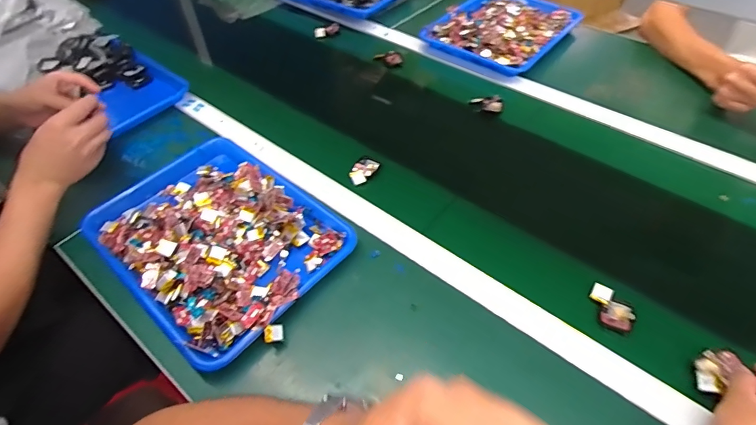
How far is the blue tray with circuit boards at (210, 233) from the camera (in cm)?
58.2
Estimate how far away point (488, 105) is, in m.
0.77
